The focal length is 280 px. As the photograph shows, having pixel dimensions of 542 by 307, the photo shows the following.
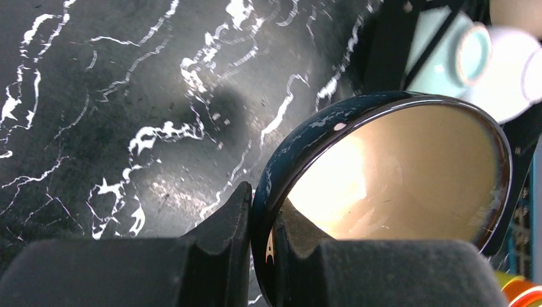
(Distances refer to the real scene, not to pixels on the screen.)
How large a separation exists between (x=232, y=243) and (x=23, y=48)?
0.226 metres

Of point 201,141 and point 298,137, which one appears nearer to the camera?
point 298,137

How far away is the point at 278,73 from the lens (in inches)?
10.74

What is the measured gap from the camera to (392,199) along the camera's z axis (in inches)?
6.33

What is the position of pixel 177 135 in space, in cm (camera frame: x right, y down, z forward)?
(-7.9, -1.9, 24.8)

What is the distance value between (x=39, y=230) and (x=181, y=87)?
164 millimetres

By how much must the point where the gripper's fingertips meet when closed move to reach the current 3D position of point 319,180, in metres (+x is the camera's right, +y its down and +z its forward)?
(0.032, -0.005, 0.003)

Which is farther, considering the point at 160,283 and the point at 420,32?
the point at 420,32

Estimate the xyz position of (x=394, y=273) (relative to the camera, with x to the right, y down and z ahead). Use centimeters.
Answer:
(1.5, 1.3, 3.1)

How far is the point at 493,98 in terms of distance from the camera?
1.020ft

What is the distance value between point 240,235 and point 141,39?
0.203 m

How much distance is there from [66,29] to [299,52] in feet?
0.643

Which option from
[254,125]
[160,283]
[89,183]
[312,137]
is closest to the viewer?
[160,283]

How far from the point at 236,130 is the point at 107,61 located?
0.394 feet

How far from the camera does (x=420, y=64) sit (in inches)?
9.25

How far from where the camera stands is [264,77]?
268mm

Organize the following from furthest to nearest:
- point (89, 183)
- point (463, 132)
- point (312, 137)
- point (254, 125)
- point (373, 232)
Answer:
point (254, 125) > point (89, 183) > point (373, 232) > point (463, 132) > point (312, 137)

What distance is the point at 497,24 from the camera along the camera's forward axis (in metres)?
0.331

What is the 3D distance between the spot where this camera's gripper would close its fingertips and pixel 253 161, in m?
0.134

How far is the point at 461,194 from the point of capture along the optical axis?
14.0cm

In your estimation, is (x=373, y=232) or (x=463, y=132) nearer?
(x=463, y=132)

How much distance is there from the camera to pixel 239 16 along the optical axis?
24.6cm

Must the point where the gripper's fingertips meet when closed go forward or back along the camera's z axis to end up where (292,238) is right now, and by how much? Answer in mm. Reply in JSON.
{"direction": "back", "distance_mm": 73}

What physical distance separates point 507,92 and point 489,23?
0.099 metres

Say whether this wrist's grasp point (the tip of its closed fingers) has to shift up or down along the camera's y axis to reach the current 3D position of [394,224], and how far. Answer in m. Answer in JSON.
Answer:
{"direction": "down", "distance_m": 0.023}

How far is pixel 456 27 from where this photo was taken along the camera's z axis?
24.1 centimetres

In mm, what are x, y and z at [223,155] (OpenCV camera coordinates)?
(-41, 0, 269)
